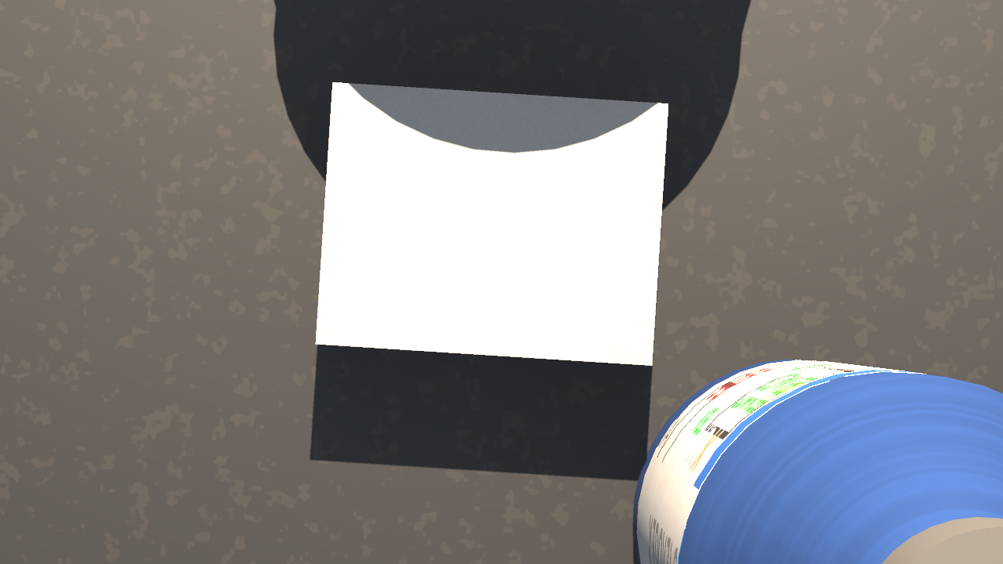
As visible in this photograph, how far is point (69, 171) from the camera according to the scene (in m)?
0.458

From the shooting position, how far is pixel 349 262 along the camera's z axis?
429mm

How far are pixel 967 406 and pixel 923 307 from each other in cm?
14.3

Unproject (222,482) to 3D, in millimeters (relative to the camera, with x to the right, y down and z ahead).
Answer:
(-53, 38, 457)

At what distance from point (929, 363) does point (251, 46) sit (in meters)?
0.142

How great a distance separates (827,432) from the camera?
1.034ft

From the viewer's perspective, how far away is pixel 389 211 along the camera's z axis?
1.410 ft

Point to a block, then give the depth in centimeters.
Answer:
(492, 223), 43.0 centimeters

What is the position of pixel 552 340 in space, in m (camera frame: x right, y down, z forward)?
(0.009, 0.010, 0.429)

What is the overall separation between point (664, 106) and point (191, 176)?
0.093 meters

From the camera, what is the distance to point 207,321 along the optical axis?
0.458 metres

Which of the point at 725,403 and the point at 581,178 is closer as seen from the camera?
the point at 725,403

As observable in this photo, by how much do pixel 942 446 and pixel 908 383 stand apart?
0.060 feet

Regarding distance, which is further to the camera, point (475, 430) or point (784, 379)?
point (475, 430)

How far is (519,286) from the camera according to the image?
0.429 metres

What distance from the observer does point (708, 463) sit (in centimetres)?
35.0

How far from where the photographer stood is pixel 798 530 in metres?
0.303

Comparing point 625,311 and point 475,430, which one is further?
point 475,430
